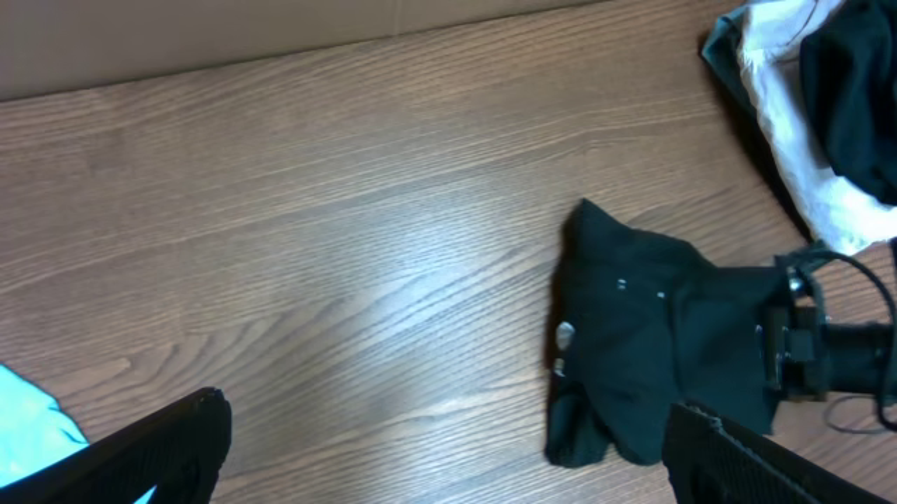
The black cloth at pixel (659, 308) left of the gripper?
no
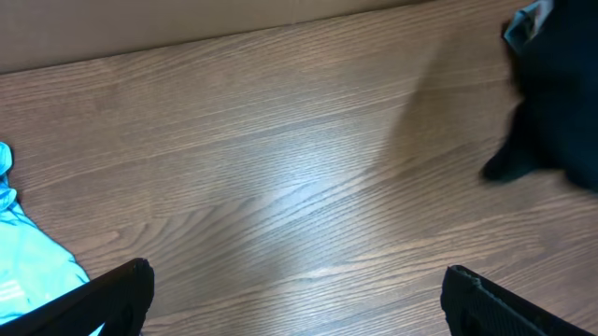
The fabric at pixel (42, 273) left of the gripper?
yes
